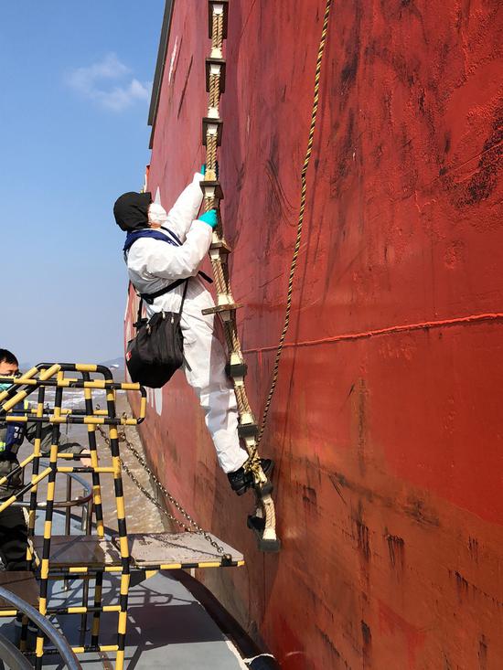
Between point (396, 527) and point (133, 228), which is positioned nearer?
point (396, 527)

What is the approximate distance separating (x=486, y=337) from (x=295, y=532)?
1.66m

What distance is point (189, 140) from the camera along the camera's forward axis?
6.91 m

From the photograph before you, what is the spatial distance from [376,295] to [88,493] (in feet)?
10.5

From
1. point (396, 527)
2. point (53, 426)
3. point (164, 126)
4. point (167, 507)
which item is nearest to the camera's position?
point (396, 527)

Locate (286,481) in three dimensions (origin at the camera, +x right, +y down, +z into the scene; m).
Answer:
(0.17, 0.70, 2.90)

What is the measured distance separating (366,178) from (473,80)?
0.62m

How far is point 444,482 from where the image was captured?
1.53m

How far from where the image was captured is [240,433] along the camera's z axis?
2.93 m

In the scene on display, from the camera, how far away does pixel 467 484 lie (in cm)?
143

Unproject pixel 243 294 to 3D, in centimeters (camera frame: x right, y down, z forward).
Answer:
(-5, -26, 386)

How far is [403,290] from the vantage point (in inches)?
69.2

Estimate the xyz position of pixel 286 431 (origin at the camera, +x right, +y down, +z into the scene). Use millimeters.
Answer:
(170, 468, 2910)

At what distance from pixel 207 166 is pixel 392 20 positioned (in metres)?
1.47

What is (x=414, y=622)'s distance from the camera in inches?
66.0

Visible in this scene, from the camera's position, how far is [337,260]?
2.27 metres

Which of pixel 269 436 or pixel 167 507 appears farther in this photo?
pixel 167 507

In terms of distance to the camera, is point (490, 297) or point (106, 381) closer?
point (490, 297)

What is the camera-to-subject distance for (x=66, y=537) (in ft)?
10.4

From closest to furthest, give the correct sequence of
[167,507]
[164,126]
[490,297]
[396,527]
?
1. [490,297]
2. [396,527]
3. [167,507]
4. [164,126]

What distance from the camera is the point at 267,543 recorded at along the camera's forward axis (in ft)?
9.48

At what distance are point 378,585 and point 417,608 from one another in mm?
246

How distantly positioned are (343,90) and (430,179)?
796 mm
